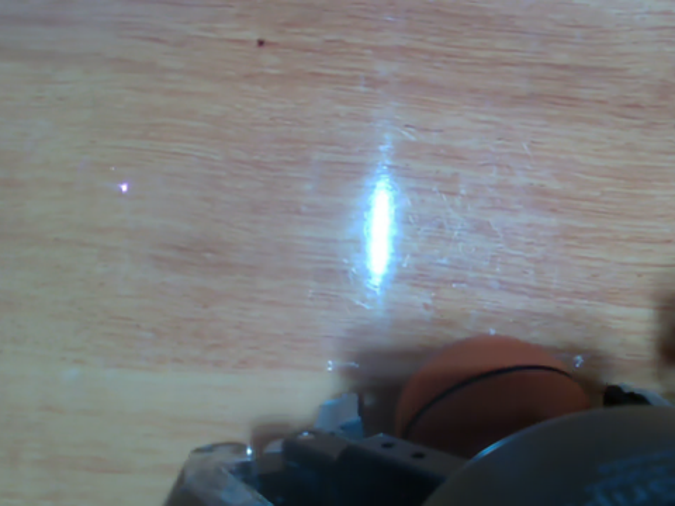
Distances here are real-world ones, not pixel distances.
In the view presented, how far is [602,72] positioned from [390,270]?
0.348 feet

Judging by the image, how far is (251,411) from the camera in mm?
230

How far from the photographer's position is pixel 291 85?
0.238 m

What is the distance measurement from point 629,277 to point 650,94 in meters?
0.067

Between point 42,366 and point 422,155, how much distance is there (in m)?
0.158

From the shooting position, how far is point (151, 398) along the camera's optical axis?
9.19 inches

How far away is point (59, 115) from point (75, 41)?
2.9 centimetres

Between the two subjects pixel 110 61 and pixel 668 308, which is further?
pixel 110 61

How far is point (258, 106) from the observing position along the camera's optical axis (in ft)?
0.781

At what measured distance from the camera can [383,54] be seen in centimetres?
23.6

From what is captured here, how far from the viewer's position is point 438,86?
9.20 inches

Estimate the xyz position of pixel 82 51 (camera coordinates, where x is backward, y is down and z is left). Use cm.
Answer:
(-24.4, -7.5, 9.5)

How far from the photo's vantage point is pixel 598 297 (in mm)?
224

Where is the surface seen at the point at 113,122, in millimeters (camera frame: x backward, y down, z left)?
(-241, -48, 83)

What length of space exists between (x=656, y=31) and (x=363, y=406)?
17.3cm

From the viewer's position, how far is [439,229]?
0.754 ft

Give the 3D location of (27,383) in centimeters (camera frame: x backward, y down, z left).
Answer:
(-23.7, 4.7, 11.2)

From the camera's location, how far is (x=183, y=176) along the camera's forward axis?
0.238 metres

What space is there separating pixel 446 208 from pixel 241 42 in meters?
0.098

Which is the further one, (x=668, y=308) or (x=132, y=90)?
(x=132, y=90)
